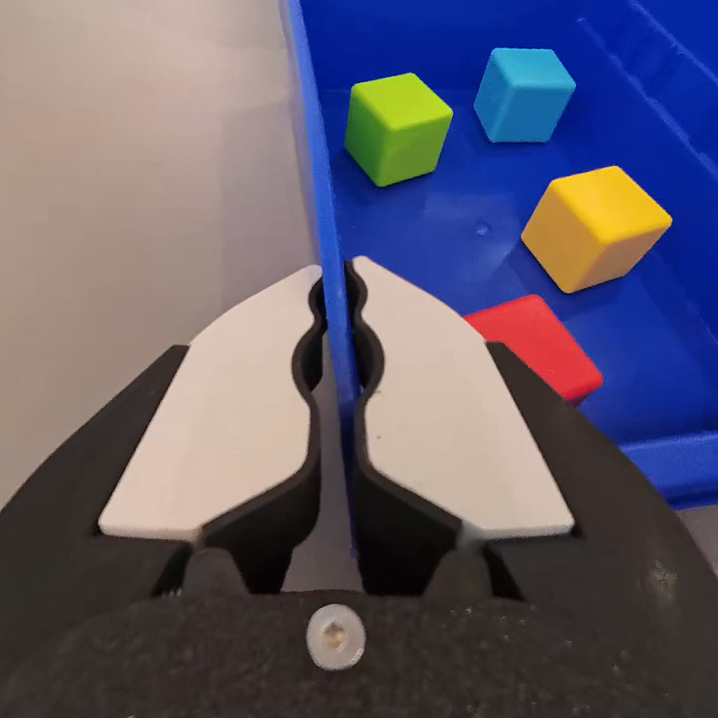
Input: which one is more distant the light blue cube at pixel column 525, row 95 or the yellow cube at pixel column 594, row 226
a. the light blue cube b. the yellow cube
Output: a
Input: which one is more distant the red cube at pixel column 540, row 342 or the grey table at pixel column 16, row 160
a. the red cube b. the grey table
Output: b
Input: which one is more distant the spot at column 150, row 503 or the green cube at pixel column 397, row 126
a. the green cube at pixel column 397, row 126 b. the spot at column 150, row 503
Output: a
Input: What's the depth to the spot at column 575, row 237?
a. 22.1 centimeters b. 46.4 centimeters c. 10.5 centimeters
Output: a
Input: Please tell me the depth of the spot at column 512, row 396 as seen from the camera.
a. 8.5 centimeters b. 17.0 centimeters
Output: a
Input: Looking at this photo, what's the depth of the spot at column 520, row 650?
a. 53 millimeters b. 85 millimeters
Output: a
